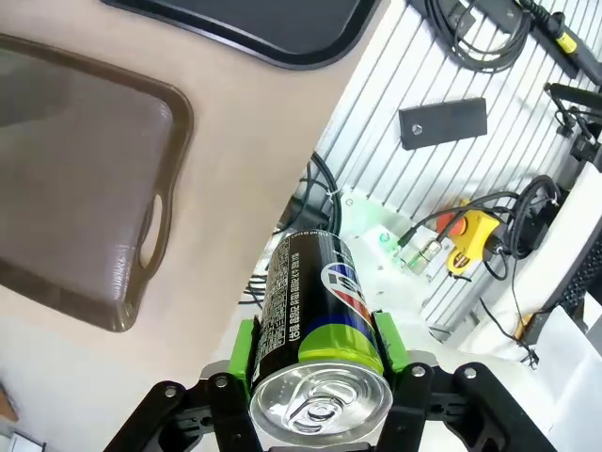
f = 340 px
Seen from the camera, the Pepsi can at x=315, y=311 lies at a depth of 0.122 m.
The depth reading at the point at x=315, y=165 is 0.468 m.
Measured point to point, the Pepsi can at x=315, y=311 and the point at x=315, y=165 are 0.367 m apart.
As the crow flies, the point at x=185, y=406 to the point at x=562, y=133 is 0.654 m.
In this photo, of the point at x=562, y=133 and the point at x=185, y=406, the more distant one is the point at x=562, y=133.
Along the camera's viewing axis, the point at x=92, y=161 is 0.279 m out.
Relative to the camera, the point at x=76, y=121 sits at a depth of 0.257 m.
